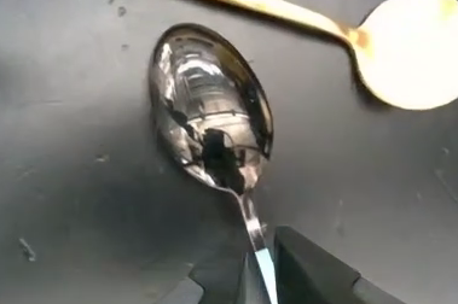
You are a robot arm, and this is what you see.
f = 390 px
- If this photo were flipped horizontally, left to right, would the silver spoon @ (210, 100) be on the right or left side of the gold spoon @ (409, 46)?
- right
- If the silver spoon @ (210, 100) were stacked directly on top of the gold spoon @ (409, 46), which way would the silver spoon @ (210, 100) have to shift sideways in the image: right or left?
- right
